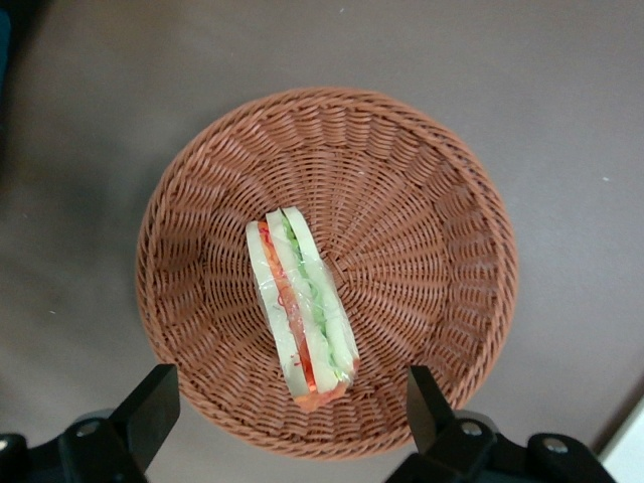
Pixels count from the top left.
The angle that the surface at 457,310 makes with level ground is 59 deg.
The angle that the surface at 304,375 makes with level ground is 39 deg.
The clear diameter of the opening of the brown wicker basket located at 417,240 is 273 millimetres.
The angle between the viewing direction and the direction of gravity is 7 deg.
